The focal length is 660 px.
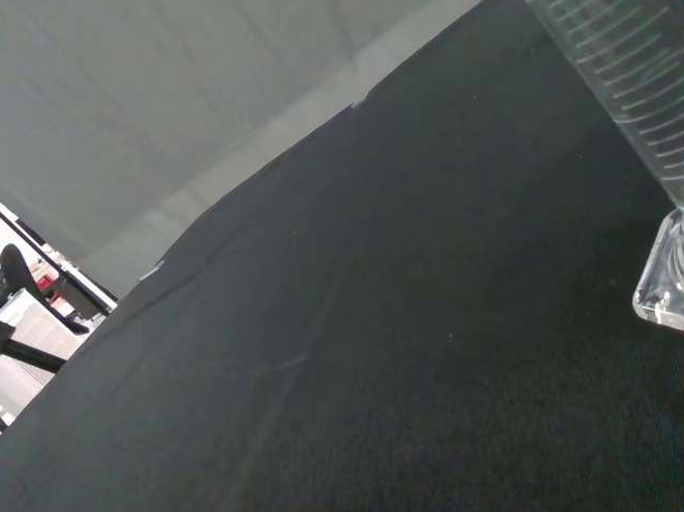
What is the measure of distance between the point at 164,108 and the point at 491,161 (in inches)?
68.17

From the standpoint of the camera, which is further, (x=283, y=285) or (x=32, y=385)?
(x=32, y=385)

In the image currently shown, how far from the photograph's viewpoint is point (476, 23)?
2.186 feet

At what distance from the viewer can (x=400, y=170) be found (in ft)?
1.418

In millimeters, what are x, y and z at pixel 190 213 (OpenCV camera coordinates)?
(-490, -138, 2129)

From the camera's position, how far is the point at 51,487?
404mm

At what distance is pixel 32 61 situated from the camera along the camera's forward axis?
6.206ft

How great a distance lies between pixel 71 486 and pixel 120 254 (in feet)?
6.606

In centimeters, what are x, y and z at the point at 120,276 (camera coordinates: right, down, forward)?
(-78.9, 7.5, 235.9)

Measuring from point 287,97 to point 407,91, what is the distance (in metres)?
1.251

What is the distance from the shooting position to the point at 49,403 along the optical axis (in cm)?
62.8

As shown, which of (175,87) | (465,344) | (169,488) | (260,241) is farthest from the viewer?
(175,87)

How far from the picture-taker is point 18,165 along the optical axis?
212.6 centimetres

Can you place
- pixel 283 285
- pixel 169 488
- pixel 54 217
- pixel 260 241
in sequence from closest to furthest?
1. pixel 169 488
2. pixel 283 285
3. pixel 260 241
4. pixel 54 217

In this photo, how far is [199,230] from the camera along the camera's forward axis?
86.5cm

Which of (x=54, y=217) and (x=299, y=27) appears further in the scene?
(x=54, y=217)

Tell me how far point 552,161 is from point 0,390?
2.530 meters

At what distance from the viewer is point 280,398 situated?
0.278m

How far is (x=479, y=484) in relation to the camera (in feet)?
0.525

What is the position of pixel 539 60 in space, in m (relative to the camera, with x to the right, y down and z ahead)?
(0.123, -0.122, 0.413)

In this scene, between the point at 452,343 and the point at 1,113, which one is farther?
the point at 1,113

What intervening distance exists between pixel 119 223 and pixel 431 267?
2.081 meters

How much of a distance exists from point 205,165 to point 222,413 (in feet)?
5.811
